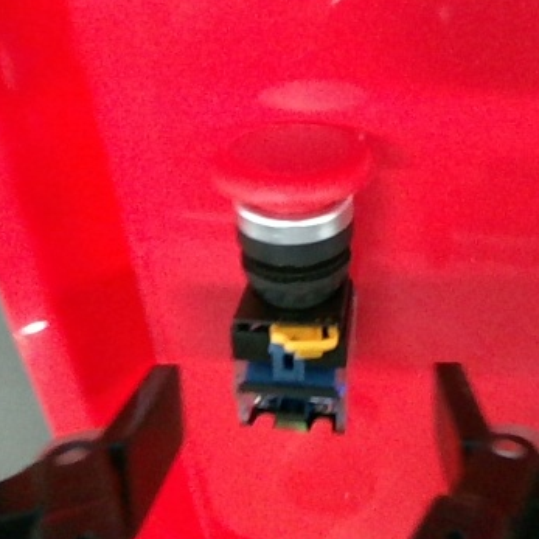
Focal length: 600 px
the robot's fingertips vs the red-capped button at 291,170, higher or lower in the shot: lower
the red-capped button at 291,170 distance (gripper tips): 2.8 inches
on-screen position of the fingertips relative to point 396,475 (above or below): above
